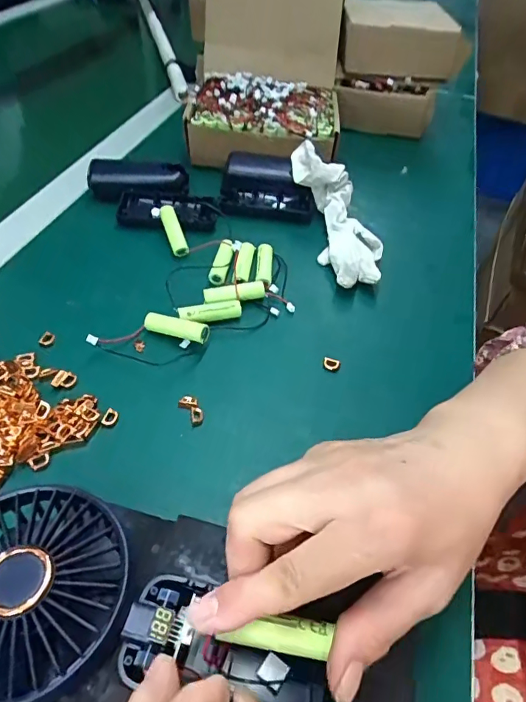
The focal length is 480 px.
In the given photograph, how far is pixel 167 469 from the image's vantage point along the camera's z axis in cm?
29.9

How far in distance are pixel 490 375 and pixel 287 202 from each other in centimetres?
30.3

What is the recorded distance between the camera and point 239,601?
0.622 ft

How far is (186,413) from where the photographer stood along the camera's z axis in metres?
0.33

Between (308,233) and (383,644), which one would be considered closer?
(383,644)

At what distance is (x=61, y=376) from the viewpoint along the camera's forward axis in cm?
33.9

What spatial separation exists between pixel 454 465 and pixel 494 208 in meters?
1.32

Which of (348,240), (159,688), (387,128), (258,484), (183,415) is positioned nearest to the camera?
(159,688)

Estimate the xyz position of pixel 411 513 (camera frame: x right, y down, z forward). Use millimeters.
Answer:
(57, 63, 185)

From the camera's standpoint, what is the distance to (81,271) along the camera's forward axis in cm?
42.1

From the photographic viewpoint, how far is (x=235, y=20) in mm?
666

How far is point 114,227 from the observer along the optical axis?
1.513 feet

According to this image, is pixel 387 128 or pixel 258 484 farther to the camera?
pixel 387 128

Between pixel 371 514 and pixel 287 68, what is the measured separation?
668 millimetres

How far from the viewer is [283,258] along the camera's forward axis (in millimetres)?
450

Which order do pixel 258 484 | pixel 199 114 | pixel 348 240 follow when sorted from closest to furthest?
pixel 258 484 < pixel 348 240 < pixel 199 114

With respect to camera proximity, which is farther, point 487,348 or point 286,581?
point 487,348

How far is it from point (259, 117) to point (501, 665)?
0.53 meters

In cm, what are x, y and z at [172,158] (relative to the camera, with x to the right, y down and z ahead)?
(-10.5, -22.4, 55.8)

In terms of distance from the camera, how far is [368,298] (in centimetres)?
43.0

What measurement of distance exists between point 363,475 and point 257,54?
682 mm

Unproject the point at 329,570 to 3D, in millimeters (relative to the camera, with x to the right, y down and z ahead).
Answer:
(26, 84, 184)

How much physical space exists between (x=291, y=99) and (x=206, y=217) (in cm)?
21.8
